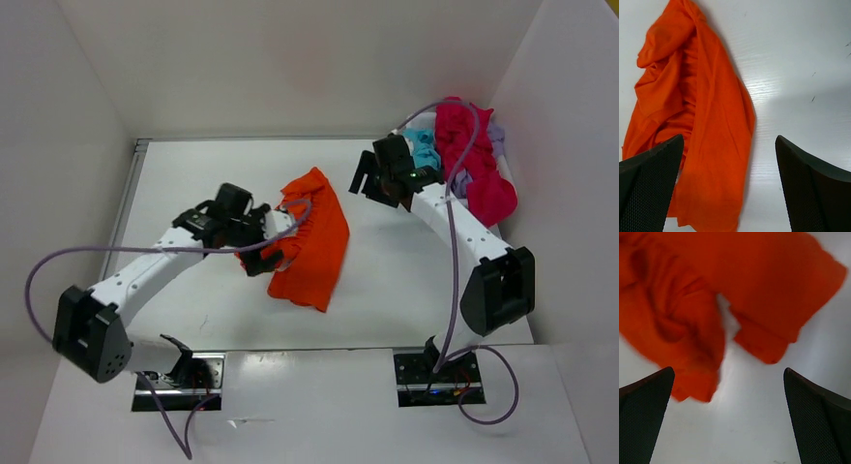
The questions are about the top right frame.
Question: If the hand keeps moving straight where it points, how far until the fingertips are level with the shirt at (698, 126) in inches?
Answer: 4.6 inches

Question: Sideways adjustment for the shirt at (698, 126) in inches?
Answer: 2.4 inches left

